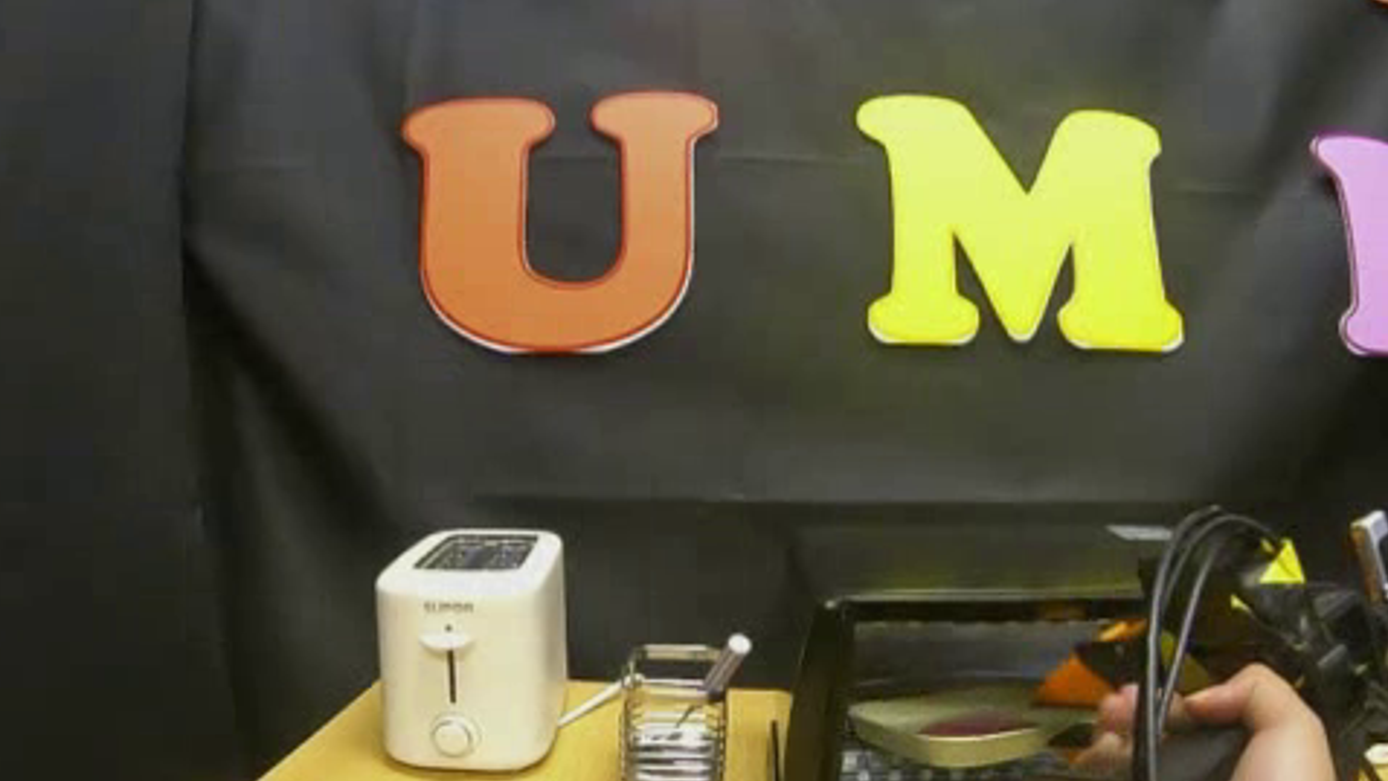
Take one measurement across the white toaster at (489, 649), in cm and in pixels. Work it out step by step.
Physical size ≈ 12.5 cm
Opposite edges: (378, 654), (564, 646)
Apparent size = sqrt((564 - 378)^2 + (654 - 646)^2) = 186 px
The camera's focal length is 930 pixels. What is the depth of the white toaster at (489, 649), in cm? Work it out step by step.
Distance from the camera = focal length * physical size / apparent size = 930 * 12.5 / 186 = 62.5 cm
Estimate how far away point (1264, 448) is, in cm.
74.0
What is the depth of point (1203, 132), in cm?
74.8
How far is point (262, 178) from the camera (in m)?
0.813
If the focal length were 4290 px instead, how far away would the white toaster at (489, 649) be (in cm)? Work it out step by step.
Distance from the camera = focal length * physical size / apparent size = 4290 * 12.5 / 186 = 288.3 cm
